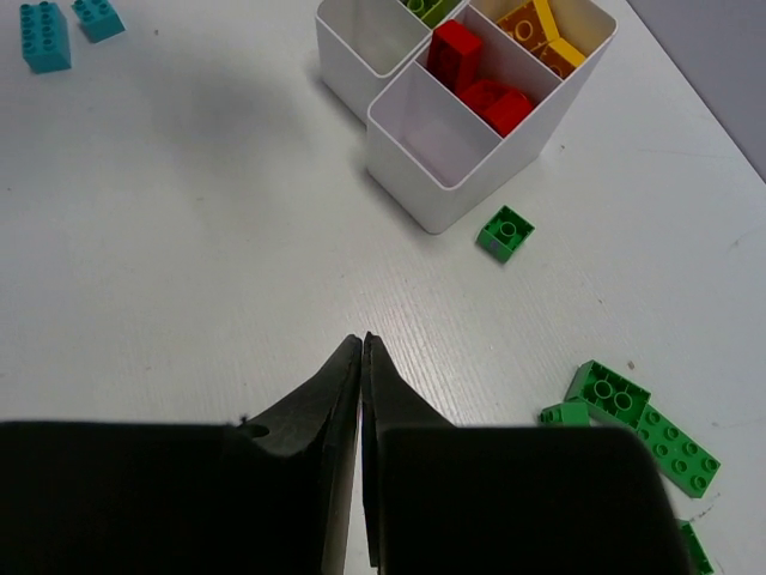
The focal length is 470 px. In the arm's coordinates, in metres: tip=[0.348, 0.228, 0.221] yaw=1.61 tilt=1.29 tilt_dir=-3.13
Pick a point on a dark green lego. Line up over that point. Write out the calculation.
Dark green lego: at (506, 230)
Going straight down, the gripper lands at: (350, 429)
Offset right in the image ≈ 0.124 m
Offset up in the image ≈ 0.158 m
Image right, in the arm's axes = (cos(yaw), sin(yaw)) = (cos(1.61), sin(1.61)) = (-0.039, 0.999)
Image up, in the arm's axes = (-sin(yaw), cos(yaw)) = (-0.999, -0.039)
Move = offset right × image right + offset up × image up = 0.124 × (-0.039, 0.999) + 0.158 × (-0.999, -0.039) = (-0.163, 0.118) m
Target = tip + move = (0.348, 0.228) + (-0.163, 0.118) = (0.185, 0.346) m
Length of the move = √((-0.163)² + 0.118²) = 0.201 m
Already lined up (within 0.02 m)? 0.201 ≥ 0.02, so no
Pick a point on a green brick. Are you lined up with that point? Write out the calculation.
Green brick: at (685, 461)
Going straight down, the gripper lands at: (350, 429)
Offset right in the image ≈ 0.237 m
Offset up in the image ≈ -0.022 m
Image right, in the arm's axes = (cos(yaw), sin(yaw)) = (cos(1.61), sin(1.61)) = (-0.039, 0.999)
Image up, in the arm's axes = (-sin(yaw), cos(yaw)) = (-0.999, -0.039)
Move = offset right × image right + offset up × image up = 0.237 × (-0.039, 0.999) + (-0.022) × (-0.999, -0.039) = (0.013, 0.238) m
Target = tip + move = (0.348, 0.228) + (0.013, 0.238) = (0.361, 0.466) m
Length of the move = √(0.013² + 0.238²) = 0.238 m
Lined up (within 0.02 m)? 0.238 ≥ 0.02, so no
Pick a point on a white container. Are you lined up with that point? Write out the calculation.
White container: at (435, 155)
Going straight down, the gripper lands at: (350, 429)
Offset right in the image ≈ 0.065 m
Offset up in the image ≈ 0.223 m
Image right, in the arm's axes = (cos(yaw), sin(yaw)) = (cos(1.61), sin(1.61)) = (-0.039, 0.999)
Image up, in the arm's axes = (-sin(yaw), cos(yaw)) = (-0.999, -0.039)
Move = offset right × image right + offset up × image up = 0.065 × (-0.039, 0.999) + 0.223 × (-0.999, -0.039) = (-0.225, 0.056) m
Target = tip + move = (0.348, 0.228) + (-0.225, 0.056) = (0.123, 0.284) m
Length of the move = √((-0.225)² + 0.056²) = 0.232 m
Lined up (within 0.02 m)? 0.232 ≥ 0.02, so no
